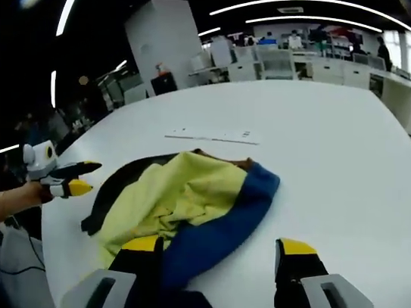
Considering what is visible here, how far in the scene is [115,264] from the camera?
63 mm

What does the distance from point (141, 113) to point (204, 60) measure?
73.09 inches

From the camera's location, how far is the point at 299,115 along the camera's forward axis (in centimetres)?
37.6

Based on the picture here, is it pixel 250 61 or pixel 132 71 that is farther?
pixel 132 71

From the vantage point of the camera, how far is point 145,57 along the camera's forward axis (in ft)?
8.362

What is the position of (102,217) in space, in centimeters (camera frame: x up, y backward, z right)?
(-12.1, -25.3, -20.6)

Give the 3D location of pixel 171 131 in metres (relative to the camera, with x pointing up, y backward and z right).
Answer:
(0.074, -0.512, -0.111)

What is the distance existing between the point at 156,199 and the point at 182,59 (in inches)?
120.15

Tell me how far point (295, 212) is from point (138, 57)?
3.537 meters

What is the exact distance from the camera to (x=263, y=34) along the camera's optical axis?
15.124 ft

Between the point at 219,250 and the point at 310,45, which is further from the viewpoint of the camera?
the point at 310,45

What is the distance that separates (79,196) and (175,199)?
1.272 feet

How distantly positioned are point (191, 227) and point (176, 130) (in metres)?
0.366

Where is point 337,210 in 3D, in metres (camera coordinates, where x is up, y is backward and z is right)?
(-0.073, -0.152, 0.177)

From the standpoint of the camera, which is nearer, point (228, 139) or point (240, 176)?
point (240, 176)

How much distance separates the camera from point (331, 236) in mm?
129

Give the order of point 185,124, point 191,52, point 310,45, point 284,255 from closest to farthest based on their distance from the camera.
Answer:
point 284,255, point 185,124, point 191,52, point 310,45

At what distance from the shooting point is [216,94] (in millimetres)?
745

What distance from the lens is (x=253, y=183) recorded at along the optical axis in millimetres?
201

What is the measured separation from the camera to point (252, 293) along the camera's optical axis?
0.373 ft

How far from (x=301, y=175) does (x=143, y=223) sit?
239 millimetres

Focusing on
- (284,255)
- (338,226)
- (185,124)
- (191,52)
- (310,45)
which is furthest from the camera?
(310,45)

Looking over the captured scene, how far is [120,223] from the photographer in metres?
0.175
